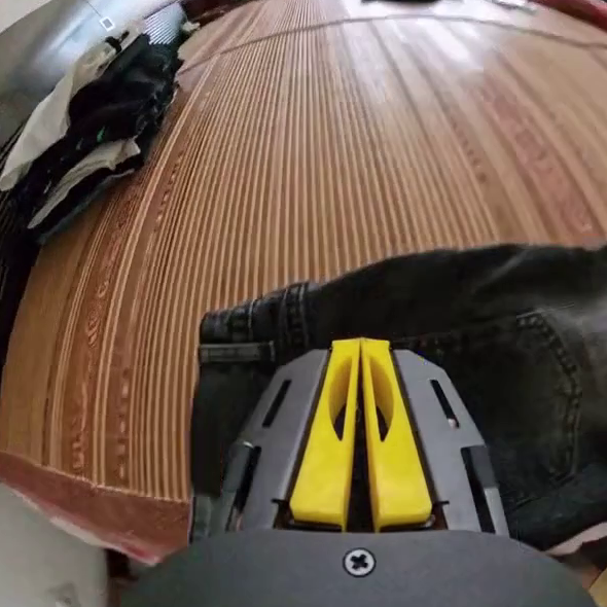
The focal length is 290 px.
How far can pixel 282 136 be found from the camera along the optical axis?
490mm

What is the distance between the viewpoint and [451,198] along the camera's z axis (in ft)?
1.157

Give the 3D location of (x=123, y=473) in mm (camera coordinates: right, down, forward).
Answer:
(-247, 208, 303)

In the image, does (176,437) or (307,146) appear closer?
(176,437)

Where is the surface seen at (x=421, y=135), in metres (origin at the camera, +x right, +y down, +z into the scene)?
(0.181, -0.286, 0.416)

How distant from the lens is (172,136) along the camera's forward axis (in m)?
0.599

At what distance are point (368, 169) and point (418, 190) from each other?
83 millimetres

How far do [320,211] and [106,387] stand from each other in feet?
1.296

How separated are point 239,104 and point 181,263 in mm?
427

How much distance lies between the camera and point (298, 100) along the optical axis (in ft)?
1.756

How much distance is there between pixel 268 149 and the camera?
0.479 metres

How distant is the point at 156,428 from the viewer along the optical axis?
0.317 m

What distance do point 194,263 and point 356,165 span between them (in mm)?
277

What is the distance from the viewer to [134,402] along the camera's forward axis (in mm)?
342

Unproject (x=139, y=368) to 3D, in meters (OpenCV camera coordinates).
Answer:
(-0.227, 0.081, 0.362)

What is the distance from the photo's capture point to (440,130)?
411mm

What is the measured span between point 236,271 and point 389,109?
0.400 metres

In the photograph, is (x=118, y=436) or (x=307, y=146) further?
(x=307, y=146)

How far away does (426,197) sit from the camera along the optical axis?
36.2cm

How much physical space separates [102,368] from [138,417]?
0.115m
